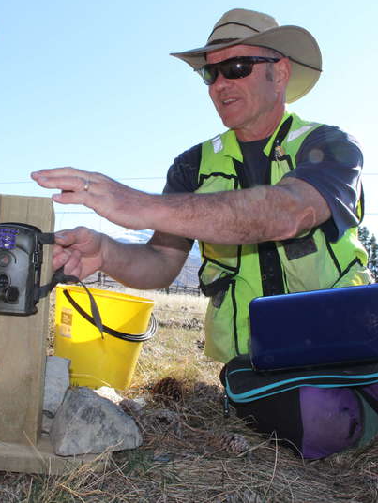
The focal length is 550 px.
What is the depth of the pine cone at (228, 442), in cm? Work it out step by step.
Opposite edges: (209, 437), (249, 447)
Actual size ≈ 16.4 cm
Size in pixels = √((249 − 209)² + (447 − 437)²) = 41 px
Distance from the camera = focal length × actual size / size in pixels = 550 × 16.4 / 41 = 220.0 cm
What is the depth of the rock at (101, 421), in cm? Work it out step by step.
Opposite edges: (49, 435), (142, 435)
Actual size ≈ 32.9 cm
Size in pixels = 142 − 49 = 93 px
Distance from the camera = focal length × actual size / size in pixels = 550 × 32.9 / 93 = 194.6 cm
